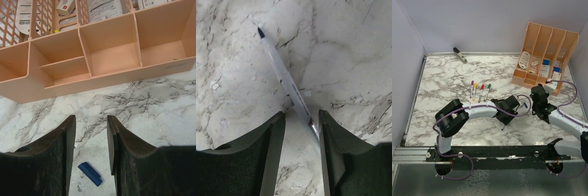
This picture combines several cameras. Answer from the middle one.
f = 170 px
Measured left/right from the fingertips, the thin silver pen at (284, 79) sits 12 mm to the left.
Seen from the camera, the thin silver pen at (284, 79) lies at a depth of 137 mm.
